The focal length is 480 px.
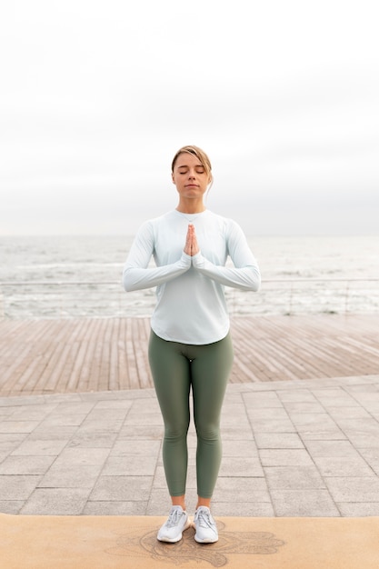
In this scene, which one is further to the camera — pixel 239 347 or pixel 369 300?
pixel 369 300

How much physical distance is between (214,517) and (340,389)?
117 inches

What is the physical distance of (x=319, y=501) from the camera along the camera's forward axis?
2.72 meters

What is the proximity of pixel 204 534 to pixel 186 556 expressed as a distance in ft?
0.41

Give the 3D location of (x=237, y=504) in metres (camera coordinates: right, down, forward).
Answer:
(0.27, 1.22, 2.71)

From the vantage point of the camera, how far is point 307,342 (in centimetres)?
784

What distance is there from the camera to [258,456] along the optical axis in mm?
3369

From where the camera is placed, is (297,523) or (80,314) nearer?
(297,523)

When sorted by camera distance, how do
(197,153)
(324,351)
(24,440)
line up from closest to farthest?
(197,153)
(24,440)
(324,351)

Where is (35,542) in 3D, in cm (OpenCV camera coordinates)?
(-72, 120, 227)

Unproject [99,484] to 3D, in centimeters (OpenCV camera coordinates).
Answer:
(-55, 122, 297)

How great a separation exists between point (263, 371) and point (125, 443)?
2.74 metres

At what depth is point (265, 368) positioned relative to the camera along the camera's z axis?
615cm

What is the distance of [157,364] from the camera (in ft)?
7.02

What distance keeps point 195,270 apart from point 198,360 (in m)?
0.40

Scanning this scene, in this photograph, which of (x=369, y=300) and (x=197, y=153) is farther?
(x=369, y=300)

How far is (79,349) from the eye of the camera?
7.45 m

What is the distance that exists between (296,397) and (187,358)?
299 cm

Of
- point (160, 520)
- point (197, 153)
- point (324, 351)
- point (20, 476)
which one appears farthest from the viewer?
point (324, 351)

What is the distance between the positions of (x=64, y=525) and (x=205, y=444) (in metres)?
0.87

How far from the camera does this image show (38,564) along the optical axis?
2078 millimetres

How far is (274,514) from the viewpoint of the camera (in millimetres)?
2574

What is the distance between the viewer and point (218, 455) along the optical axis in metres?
2.24
